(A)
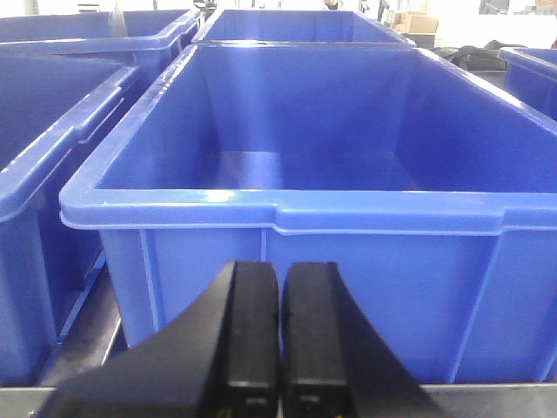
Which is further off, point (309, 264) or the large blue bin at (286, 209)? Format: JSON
{"answer": "large blue bin at (286, 209)"}
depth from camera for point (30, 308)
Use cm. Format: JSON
{"answer_cm": 28.9}
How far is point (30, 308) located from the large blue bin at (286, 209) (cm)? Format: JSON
{"answer_cm": 19.2}
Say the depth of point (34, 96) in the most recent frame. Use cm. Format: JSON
{"answer_cm": 53.1}
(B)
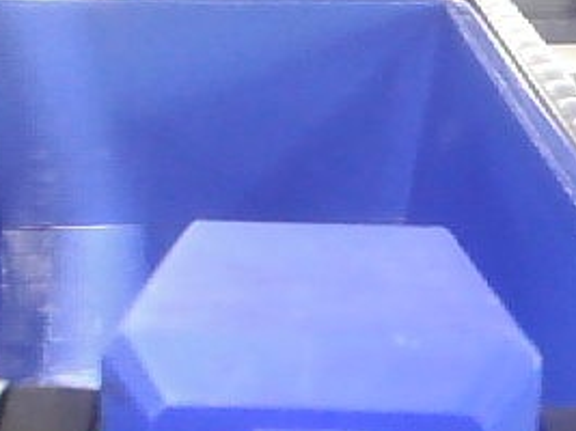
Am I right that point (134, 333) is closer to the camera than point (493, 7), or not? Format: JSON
{"answer": true}
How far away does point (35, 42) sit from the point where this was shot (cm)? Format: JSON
{"answer_cm": 65.2}
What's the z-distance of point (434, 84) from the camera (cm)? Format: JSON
{"answer_cm": 68.9}
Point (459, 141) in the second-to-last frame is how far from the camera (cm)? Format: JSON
{"answer_cm": 47.9}
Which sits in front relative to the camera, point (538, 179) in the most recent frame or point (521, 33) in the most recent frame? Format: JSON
{"answer": "point (538, 179) in the most recent frame"}
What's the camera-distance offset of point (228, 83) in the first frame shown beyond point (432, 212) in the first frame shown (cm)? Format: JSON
{"answer_cm": 41.3}
